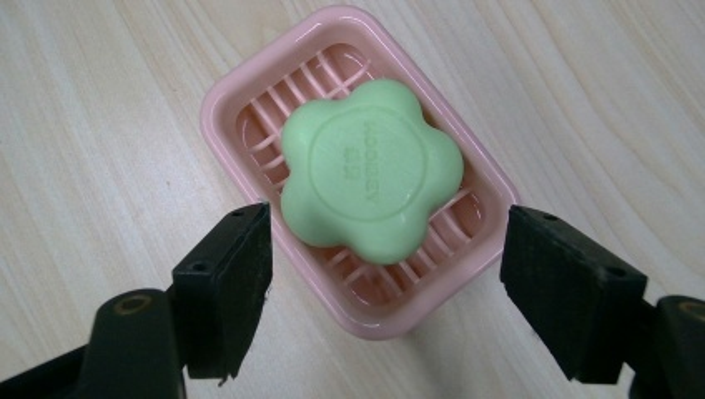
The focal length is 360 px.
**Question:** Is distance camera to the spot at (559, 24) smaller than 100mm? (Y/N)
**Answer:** N

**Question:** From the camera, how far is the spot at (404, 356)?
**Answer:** Roughly 163mm from the viewpoint.

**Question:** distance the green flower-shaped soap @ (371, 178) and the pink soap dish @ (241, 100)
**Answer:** Straight line: 68mm.

